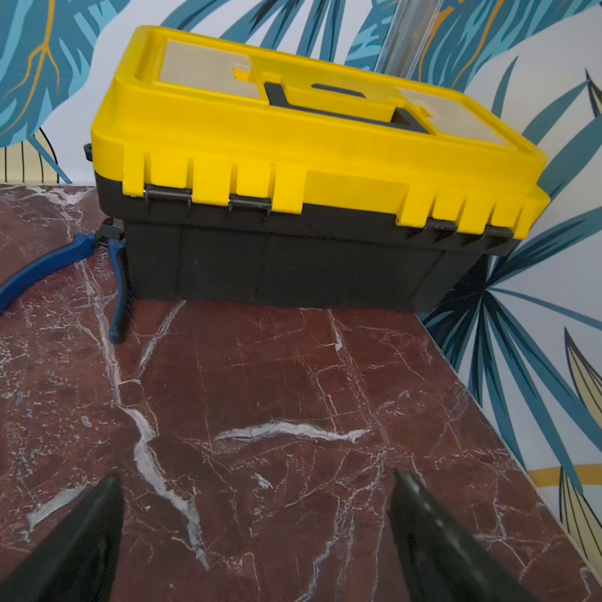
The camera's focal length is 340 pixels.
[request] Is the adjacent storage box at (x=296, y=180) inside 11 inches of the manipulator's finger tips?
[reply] Yes
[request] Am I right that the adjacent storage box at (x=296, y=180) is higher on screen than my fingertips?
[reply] Yes
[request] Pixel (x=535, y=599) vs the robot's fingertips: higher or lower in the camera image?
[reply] Lower
